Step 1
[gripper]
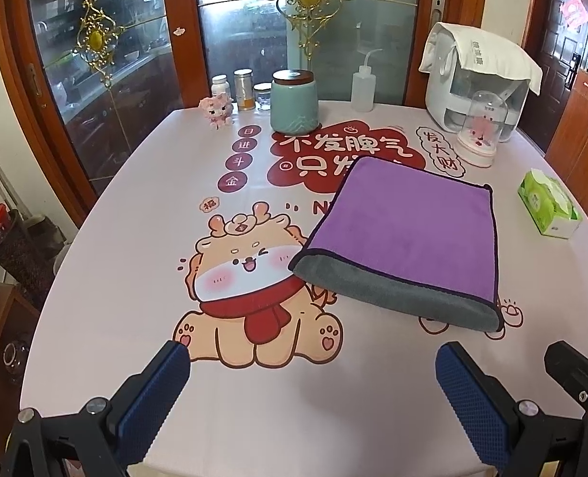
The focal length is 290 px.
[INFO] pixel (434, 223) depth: 44.5 centimetres.
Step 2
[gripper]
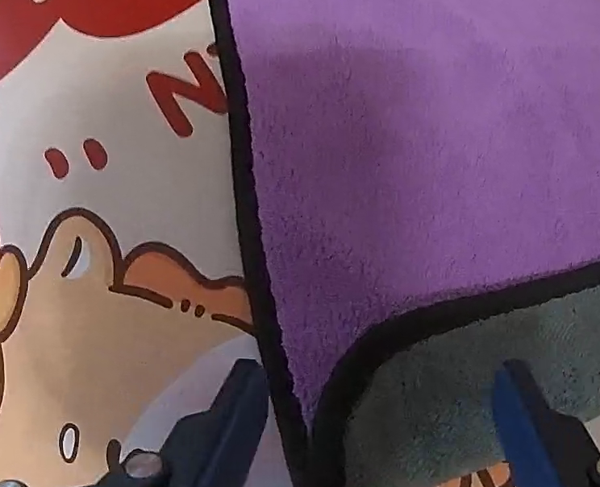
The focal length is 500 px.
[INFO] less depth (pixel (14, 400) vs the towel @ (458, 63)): Pixel (14, 400).
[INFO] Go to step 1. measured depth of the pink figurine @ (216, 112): 66.8 centimetres.
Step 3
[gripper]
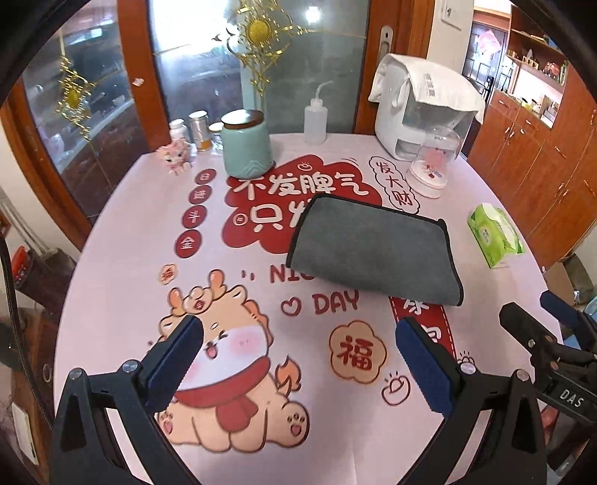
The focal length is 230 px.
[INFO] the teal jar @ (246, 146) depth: 42.1 centimetres.
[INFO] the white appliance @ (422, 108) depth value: 43.0 centimetres.
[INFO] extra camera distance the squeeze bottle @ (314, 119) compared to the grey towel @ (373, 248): 16.5 centimetres.
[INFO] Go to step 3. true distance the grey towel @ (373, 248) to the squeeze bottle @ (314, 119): 39.2 centimetres.
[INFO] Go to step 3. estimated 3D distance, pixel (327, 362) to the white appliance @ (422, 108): 59.8 centimetres.
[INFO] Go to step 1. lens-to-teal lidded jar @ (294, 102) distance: 58.2 centimetres.
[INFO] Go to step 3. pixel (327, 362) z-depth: 27.9 centimetres.
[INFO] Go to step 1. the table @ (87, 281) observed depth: 39.9 centimetres.
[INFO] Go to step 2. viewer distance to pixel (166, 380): 14.4 centimetres.
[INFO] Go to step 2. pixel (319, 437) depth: 12.0 centimetres.
